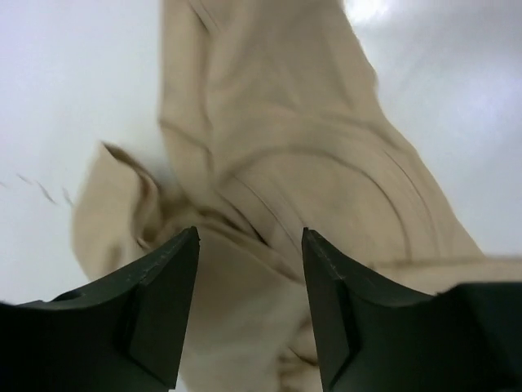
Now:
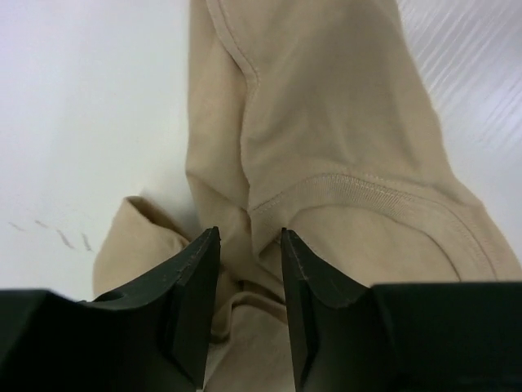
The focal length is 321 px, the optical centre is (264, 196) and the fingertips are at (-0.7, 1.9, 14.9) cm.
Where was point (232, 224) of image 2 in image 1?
[197, 163]
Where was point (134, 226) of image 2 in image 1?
[110, 178]
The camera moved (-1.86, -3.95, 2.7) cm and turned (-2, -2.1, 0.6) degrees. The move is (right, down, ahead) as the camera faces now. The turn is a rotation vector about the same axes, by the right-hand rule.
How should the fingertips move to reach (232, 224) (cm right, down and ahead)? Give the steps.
In image 1: (197, 163)
Lens distortion: small
Without the rotation = (197, 163) rotated by (2, 2.1, -0.6) degrees = (209, 153)
Disparity in y = 153 - 224 = -71 px
Pixels from centre = 153 - 196 = -43 px
Depth = (focal length · move down - pixels from centre · move ahead) / disparity = (321 · (-3.95) - (-43) · 2.7) / (-71) = (-1267.95 - (-116.1)) / (-71) = -1151.85 / (-71) = 16.2 cm
Right of the camera = (x - centre x) · depth / focal length = (232 - 264) · 16.2 / 321 = -1.6 cm
Down from the camera = (y - centre y) · depth / focal length = (224 - 196) · 16.2 / 321 = 1.4 cm
Offset = (right, down, depth) - fingertips = (-1.6, 1.4, 16.2) - (-0.7, 1.9, 14.9) = (-0.9, -0.5, 1.3) cm
Would the fingertips close on that exact spot? maybe
